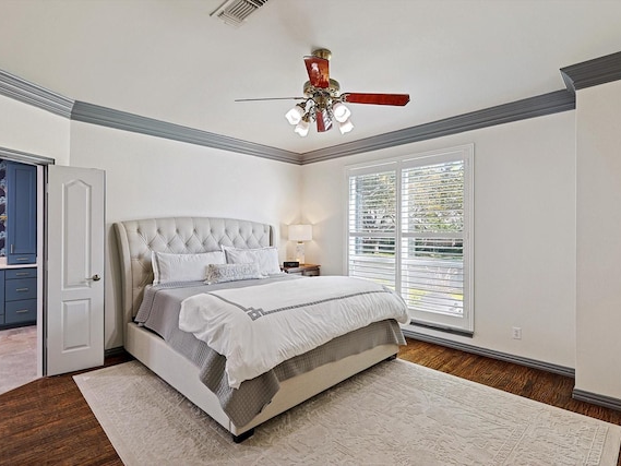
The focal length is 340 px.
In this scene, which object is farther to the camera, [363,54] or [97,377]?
[97,377]

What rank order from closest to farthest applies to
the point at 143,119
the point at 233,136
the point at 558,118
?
1. the point at 558,118
2. the point at 143,119
3. the point at 233,136

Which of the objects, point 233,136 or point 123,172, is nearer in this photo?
point 123,172

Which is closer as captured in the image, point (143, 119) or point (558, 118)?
point (558, 118)

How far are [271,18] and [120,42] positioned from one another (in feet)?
3.83

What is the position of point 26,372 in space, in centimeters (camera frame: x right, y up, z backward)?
(-288, -142, -339)

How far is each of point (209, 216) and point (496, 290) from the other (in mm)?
3777

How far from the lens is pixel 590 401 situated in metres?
2.88

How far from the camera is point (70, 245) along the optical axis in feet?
11.2

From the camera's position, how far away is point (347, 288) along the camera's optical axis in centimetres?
336

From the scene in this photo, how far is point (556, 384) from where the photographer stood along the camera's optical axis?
3.25 m

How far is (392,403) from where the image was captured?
9.42 ft

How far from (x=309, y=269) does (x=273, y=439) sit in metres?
3.34

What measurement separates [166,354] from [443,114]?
392cm

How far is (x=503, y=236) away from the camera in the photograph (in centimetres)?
384

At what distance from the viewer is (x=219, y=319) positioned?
247 centimetres

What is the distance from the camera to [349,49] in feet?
8.49

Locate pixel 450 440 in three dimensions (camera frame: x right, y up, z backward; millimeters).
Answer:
(976, -1453, -2397)

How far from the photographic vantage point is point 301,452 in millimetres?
2235

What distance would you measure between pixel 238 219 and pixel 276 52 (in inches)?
115

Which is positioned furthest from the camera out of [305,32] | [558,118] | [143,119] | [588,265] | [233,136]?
[233,136]

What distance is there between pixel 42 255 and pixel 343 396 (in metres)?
3.21

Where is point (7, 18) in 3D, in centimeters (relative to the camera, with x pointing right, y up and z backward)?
(-197, 139, -217)
